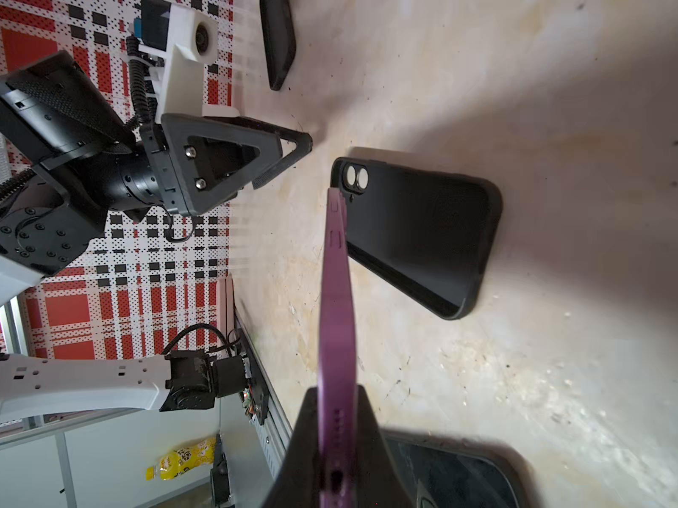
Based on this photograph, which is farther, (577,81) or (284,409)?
(284,409)

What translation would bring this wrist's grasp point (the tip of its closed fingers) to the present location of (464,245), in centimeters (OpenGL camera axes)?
(6.9, 5.3, -5.8)

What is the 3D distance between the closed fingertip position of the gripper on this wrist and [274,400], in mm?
409

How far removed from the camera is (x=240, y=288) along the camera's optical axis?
62.2 cm

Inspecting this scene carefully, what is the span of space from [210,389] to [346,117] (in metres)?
0.46

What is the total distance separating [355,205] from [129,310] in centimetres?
73.5

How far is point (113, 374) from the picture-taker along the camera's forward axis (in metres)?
0.40

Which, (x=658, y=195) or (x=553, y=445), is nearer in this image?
(x=658, y=195)

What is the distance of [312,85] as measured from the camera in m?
0.30

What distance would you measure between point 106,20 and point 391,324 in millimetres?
764

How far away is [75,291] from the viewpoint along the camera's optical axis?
63.9 centimetres

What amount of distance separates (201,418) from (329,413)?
1066mm

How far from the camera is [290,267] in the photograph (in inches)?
14.87

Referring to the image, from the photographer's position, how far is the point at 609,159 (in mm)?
105

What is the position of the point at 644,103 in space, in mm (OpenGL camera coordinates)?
(103, 48, -96)

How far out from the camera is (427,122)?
17.4 cm

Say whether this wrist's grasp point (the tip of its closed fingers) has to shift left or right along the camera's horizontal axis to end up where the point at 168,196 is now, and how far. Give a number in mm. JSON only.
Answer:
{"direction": "left", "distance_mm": 130}

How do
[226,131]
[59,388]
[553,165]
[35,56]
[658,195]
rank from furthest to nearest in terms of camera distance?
[35,56], [59,388], [226,131], [553,165], [658,195]

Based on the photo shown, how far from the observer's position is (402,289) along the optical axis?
188mm

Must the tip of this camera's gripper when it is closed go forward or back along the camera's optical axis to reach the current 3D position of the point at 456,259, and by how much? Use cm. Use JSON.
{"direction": "forward", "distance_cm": 6.3}

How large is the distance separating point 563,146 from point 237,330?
2.128ft

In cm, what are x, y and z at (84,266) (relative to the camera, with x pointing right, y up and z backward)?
(-57.3, -2.6, -63.4)

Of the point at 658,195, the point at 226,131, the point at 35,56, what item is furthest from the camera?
the point at 35,56

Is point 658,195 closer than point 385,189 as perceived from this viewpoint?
Yes

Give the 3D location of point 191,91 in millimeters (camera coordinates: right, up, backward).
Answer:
(-115, 118, -217)

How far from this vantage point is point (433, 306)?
170mm

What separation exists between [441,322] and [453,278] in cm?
2.9
